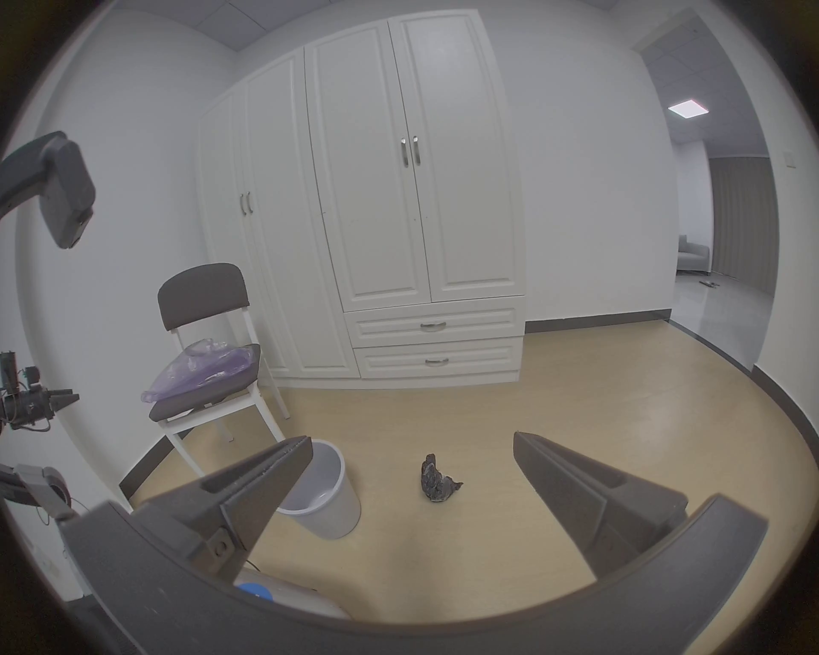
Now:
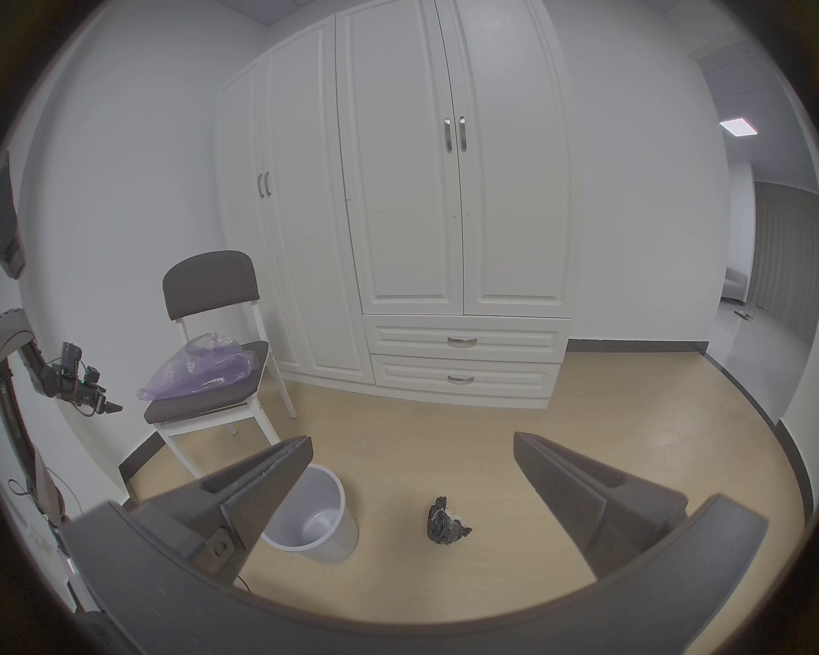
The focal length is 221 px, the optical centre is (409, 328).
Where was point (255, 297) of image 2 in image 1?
[245, 304]
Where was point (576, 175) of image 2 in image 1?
[514, 174]
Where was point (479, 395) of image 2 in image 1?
[456, 374]
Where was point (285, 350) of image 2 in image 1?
[274, 357]
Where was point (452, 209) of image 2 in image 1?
[412, 213]
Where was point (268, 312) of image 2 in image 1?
[256, 321]
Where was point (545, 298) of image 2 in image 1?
[500, 280]
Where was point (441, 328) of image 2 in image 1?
[414, 317]
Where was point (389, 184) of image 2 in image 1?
[358, 197]
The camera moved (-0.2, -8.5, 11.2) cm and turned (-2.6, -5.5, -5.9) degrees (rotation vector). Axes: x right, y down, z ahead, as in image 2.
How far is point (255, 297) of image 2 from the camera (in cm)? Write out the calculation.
In image 1: (245, 304)
Lens distortion: too large to triangulate
Depth by eye: about 72.3 cm
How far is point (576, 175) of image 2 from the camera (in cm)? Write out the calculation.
In image 1: (514, 174)
Lens distortion: too large to triangulate
Depth by eye: about 49.0 cm
